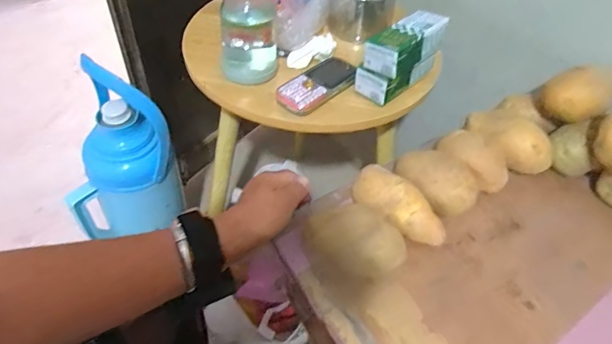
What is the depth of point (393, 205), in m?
0.42
